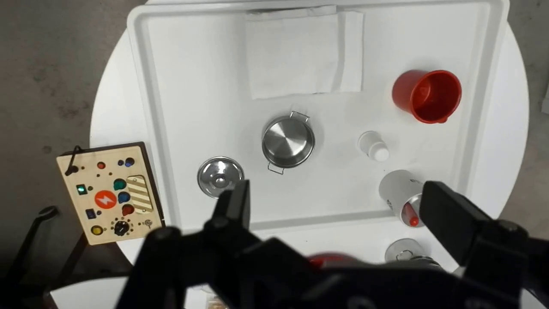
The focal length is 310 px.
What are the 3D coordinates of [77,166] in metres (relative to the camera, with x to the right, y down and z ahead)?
(-0.363, 0.021, 0.580)

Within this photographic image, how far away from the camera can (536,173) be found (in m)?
1.507

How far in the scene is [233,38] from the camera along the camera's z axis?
21.43 inches

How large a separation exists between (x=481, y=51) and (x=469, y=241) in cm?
59.4

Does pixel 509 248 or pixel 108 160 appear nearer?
pixel 509 248

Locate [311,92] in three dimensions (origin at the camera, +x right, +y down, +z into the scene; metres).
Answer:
(0.068, -0.116, 0.585)

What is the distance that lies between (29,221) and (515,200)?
7.506 feet

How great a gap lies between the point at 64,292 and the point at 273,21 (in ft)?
3.799

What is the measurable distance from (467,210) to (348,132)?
1.670 feet

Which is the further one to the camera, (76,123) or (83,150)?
(76,123)

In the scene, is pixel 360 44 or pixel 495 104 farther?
pixel 495 104

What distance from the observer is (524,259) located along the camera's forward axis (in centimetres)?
9.3

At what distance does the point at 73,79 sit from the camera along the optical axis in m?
1.214

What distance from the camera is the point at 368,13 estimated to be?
0.546 metres

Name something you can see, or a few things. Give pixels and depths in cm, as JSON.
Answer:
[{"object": "folded white cloth", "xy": [296, 54], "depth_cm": 55.4}, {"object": "red utensil", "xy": [411, 215], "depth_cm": 55.9}, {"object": "white mug", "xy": [397, 189], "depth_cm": 60.4}, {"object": "small stainless-steel pot", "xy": [288, 141], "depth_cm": 61.4}, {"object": "slim white shaker", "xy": [372, 146], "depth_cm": 57.9}, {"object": "white tray", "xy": [193, 86], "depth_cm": 56.8}]

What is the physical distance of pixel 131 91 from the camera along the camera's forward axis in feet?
1.868

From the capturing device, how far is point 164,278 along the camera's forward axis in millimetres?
87

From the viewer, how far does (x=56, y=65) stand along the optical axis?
1.194m
